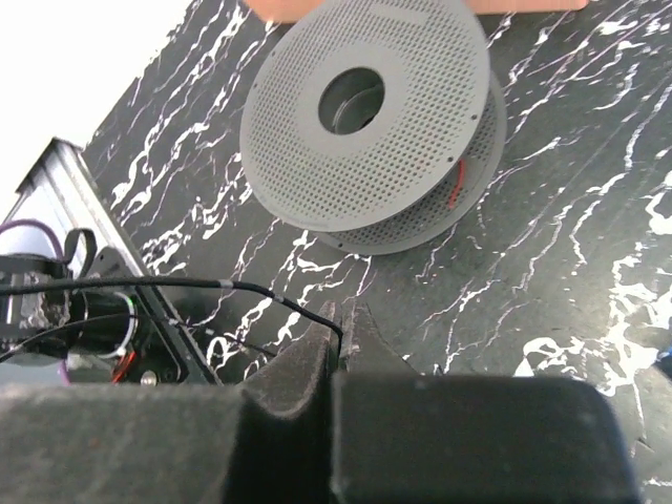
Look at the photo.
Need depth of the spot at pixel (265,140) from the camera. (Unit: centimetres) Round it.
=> About 36 cm
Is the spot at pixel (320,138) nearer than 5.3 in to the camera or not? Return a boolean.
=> False
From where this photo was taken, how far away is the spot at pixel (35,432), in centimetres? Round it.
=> About 3 cm
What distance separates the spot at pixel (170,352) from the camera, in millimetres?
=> About 437 mm
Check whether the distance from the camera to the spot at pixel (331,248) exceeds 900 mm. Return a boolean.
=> False
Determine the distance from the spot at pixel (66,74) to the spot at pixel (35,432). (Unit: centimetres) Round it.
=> About 68 cm
